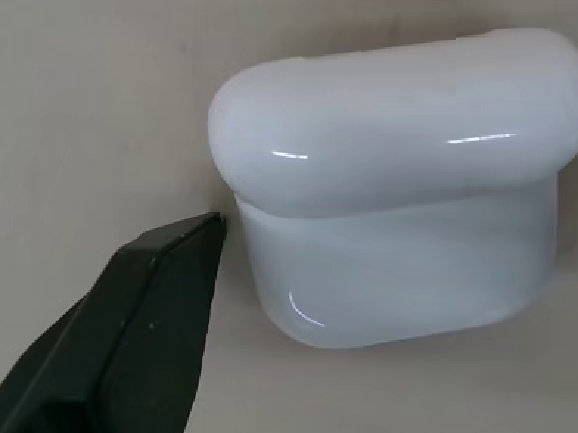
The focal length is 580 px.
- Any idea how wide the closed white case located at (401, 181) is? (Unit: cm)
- It's about 5.0 cm across.
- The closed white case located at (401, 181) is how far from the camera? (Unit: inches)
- Looks like 3.2 in.
